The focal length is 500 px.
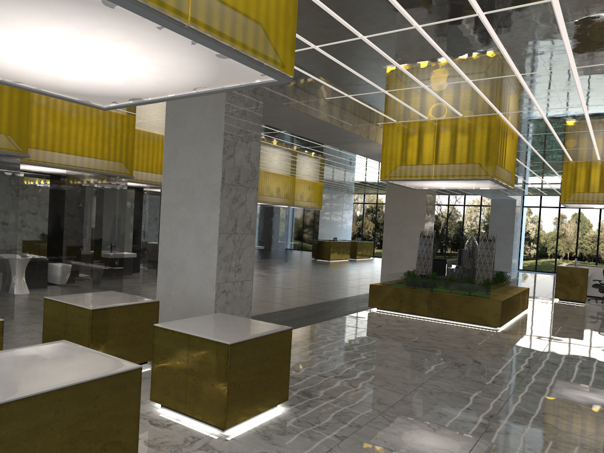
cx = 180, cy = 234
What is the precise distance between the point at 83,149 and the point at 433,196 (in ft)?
48.4

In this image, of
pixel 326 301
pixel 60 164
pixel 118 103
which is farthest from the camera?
pixel 326 301

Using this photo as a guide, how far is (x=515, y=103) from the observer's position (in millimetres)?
12411

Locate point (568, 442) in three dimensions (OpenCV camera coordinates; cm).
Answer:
(503, 269, 651)

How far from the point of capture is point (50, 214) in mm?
17802

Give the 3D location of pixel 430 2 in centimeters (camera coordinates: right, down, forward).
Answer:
(360, -332, 721)

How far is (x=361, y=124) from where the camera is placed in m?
15.0

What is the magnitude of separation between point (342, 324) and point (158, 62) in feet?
34.9

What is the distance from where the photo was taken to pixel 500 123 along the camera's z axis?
13.9 metres

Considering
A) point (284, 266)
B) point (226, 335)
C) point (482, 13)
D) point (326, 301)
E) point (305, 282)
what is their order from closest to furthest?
point (226, 335), point (482, 13), point (326, 301), point (305, 282), point (284, 266)

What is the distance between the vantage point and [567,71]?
9.82m

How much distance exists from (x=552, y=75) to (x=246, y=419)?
9.46m

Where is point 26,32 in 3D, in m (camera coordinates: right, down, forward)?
(-1.32, -1.75, 4.36)

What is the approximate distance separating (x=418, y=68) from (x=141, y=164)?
10.9 metres

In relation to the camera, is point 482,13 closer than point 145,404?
No

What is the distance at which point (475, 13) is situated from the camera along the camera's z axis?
24.6 feet

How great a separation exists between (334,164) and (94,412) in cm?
2440

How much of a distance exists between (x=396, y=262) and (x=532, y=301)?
565 centimetres

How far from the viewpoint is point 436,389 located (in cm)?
843

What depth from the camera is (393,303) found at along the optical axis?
15723 mm

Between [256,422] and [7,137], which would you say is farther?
[7,137]

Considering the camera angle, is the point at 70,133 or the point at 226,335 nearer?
the point at 226,335

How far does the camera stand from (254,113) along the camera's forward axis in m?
10.7
